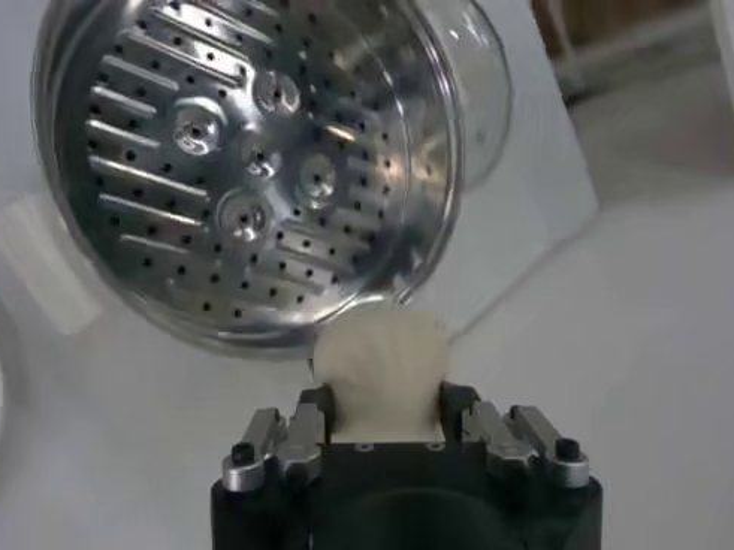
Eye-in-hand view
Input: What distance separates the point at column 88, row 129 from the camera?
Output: 33.1 centimeters
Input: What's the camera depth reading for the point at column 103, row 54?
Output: 33.3 centimeters
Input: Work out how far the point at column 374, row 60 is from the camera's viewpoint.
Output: 43.3 centimeters
